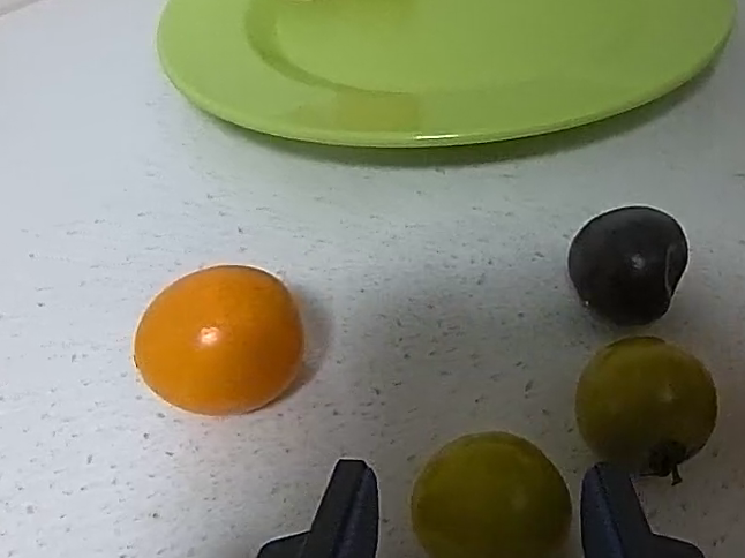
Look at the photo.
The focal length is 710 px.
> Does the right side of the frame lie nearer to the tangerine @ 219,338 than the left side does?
no
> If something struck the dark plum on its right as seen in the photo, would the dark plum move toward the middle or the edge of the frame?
the middle
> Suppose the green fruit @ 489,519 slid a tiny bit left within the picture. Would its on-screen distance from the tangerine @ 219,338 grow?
no
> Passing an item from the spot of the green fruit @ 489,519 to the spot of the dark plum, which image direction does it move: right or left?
right
